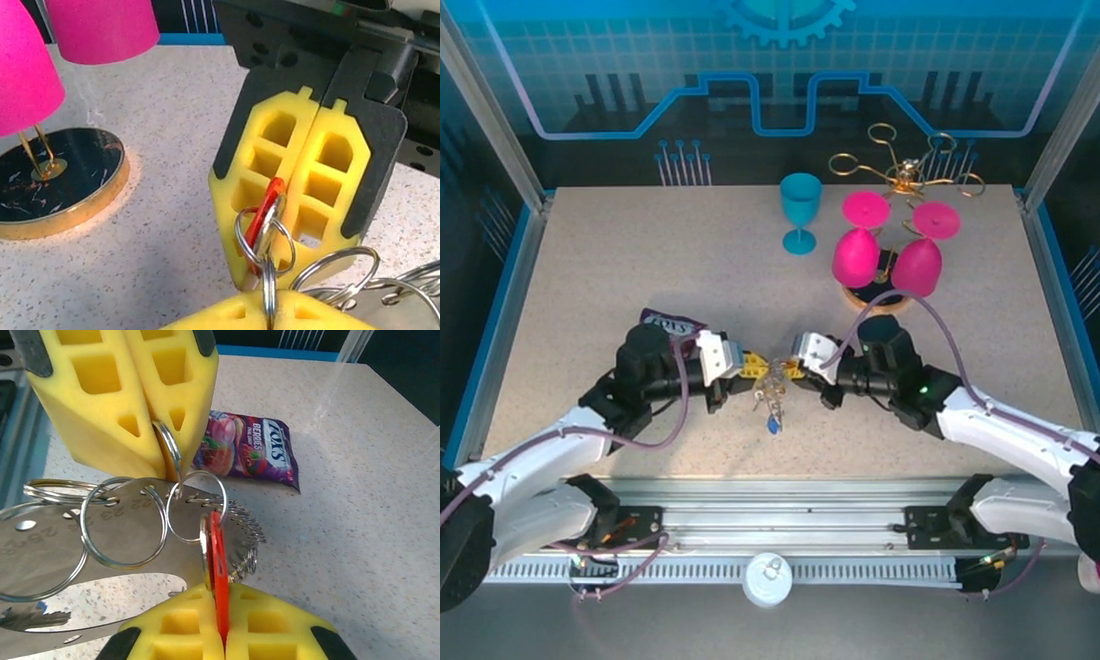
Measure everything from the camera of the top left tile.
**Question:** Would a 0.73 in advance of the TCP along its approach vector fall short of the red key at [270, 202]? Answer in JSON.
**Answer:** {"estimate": true}

